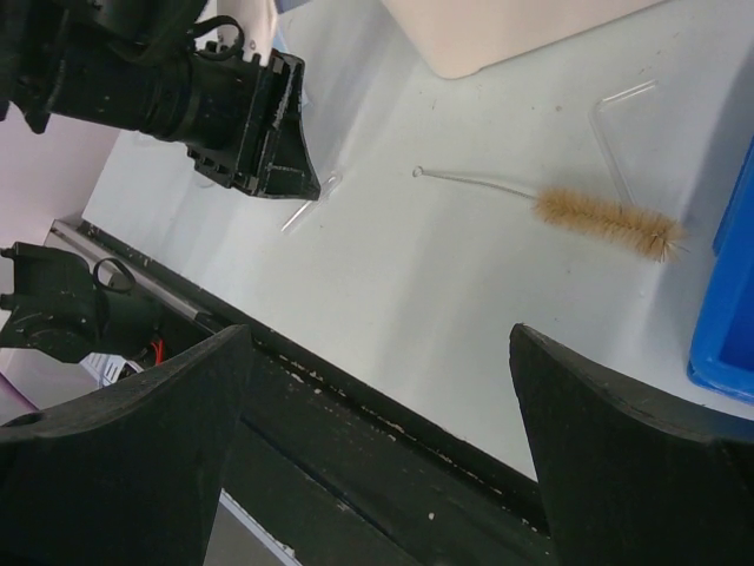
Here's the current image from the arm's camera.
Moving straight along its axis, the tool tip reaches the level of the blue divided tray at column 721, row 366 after 11 millimetres.
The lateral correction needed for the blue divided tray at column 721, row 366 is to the right.
